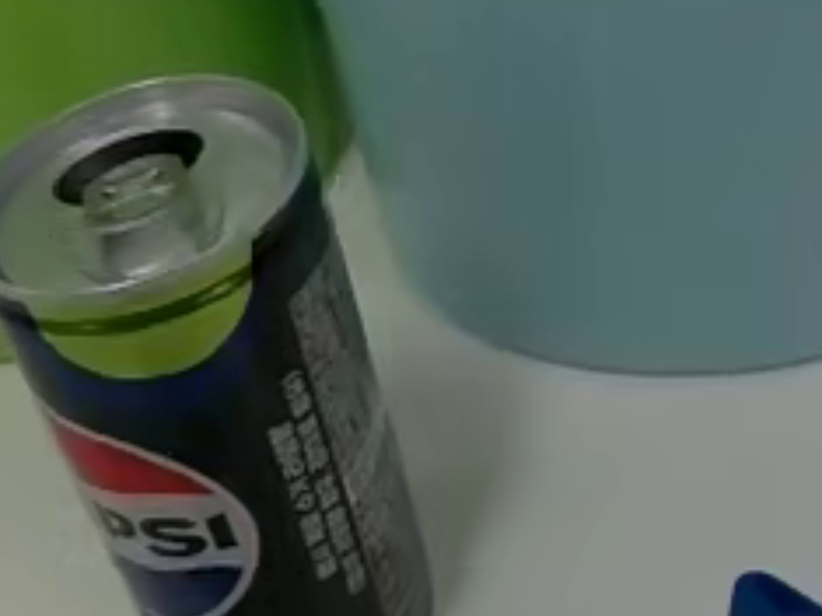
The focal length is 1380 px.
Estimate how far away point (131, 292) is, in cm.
17.9
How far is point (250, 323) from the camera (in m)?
0.18
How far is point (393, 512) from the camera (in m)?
0.23
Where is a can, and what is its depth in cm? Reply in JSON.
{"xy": [187, 306], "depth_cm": 18.0}
